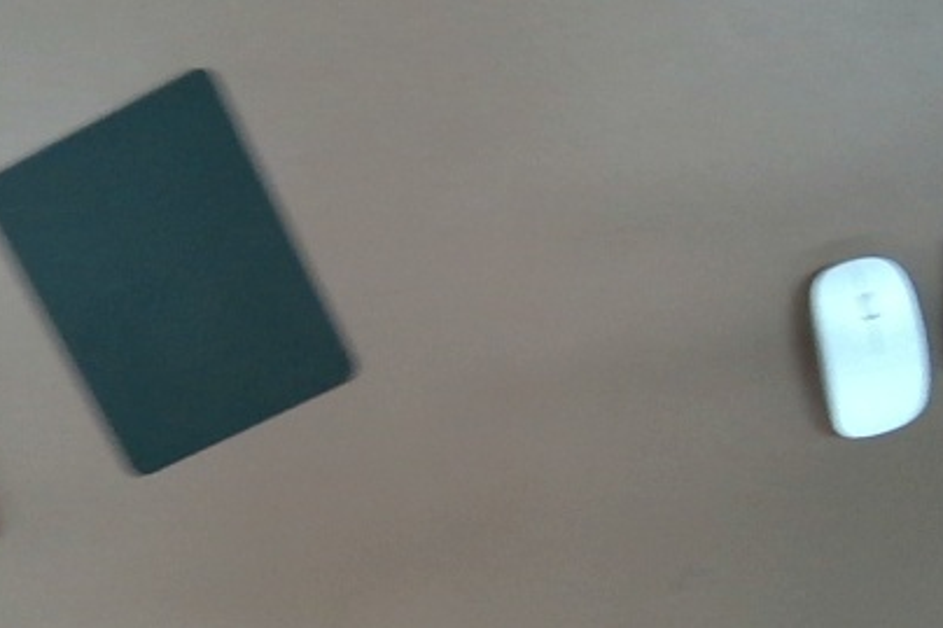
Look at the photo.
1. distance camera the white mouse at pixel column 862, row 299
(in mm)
Approximately 536 millimeters.
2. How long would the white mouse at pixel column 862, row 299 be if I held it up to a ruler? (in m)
My estimate is 0.111 meters.
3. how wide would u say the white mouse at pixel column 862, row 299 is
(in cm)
It measures about 6.3 centimeters.
